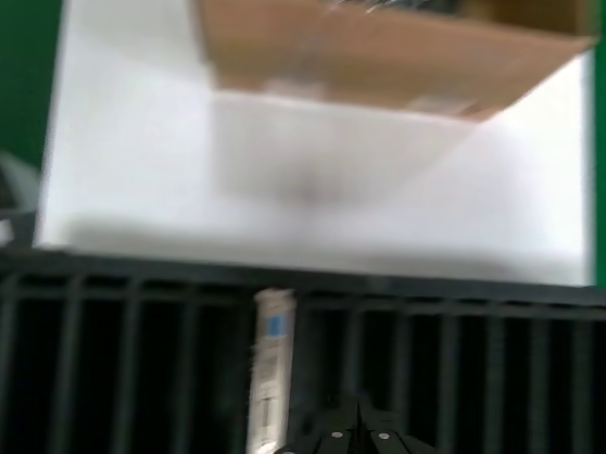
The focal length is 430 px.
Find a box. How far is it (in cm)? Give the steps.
Position in the image: (276, 38)
Opposite edges: (209, 51), (581, 51)
Size in the image = 581 - 209 = 372 px
Real size ~ 31.0 cm
Distance from the camera = focal length * real size / size in the image = 430 * 31.0 / 372 = 35.8 cm
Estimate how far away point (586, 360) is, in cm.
35.4
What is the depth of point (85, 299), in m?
0.30
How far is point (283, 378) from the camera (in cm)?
30.5
